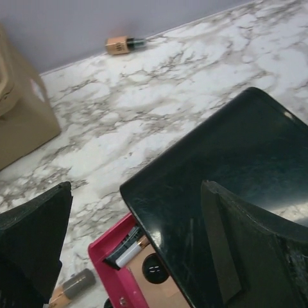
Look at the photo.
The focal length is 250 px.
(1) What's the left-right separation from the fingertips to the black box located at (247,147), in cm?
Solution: Right by 10.7 centimetres.
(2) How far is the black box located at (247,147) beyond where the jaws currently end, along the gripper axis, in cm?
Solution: About 8.6 centimetres.
